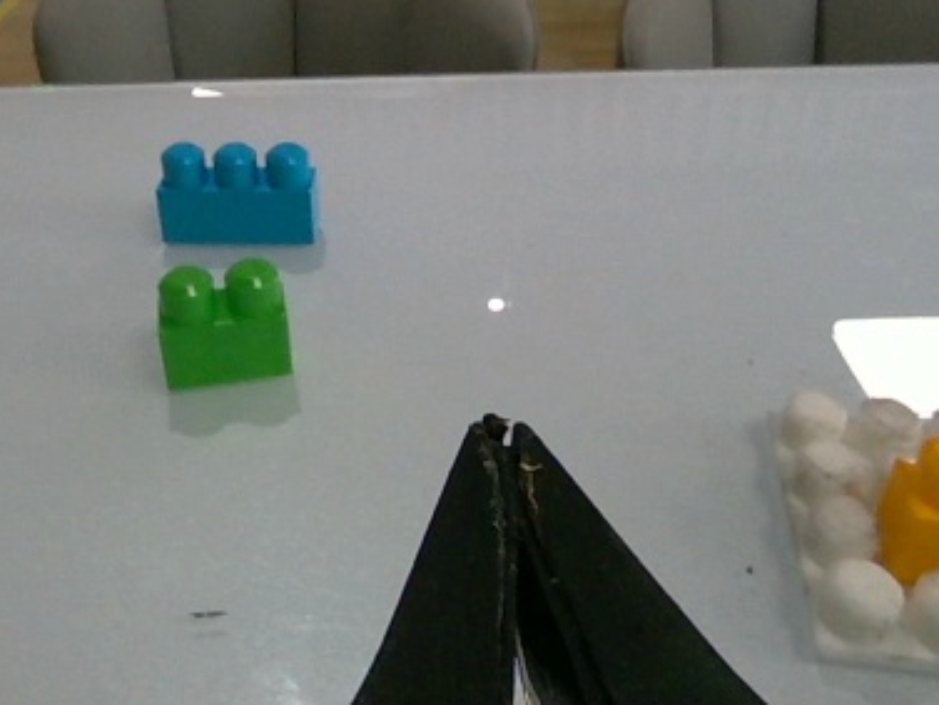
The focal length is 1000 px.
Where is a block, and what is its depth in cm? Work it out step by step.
Pixel: (237, 198)
Edges: (158, 193), (317, 193)
Span in the image = 317 - 158 = 159 px
True span ≈ 9.6 cm
Depth = focal length × true span / span in the image = 1000 × 9.6 / 159 = 60.4 cm
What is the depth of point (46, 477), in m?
0.457
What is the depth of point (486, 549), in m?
0.079
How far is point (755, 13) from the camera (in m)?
0.948
